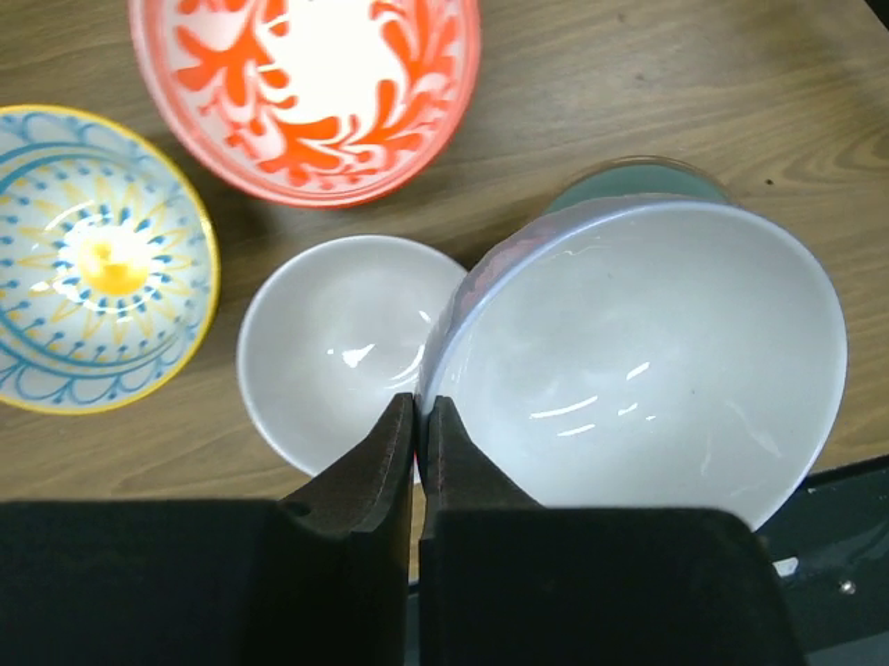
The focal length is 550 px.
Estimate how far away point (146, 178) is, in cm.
23.6
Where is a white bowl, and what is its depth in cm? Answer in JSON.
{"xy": [338, 325], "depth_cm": 29.6}
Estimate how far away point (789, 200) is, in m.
0.298
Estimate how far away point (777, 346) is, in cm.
16.0
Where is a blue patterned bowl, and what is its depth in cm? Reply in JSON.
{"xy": [109, 262], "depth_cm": 25.7}
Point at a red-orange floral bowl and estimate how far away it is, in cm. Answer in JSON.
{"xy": [313, 103], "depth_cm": 22.7}
